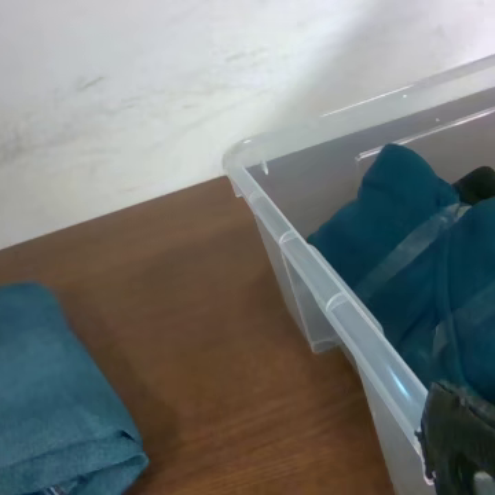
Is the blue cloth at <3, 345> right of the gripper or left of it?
left
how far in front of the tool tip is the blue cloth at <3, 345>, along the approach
19.5 cm
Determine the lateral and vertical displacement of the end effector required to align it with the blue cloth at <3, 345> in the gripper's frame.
15.4 cm to the left, 13.9 cm down
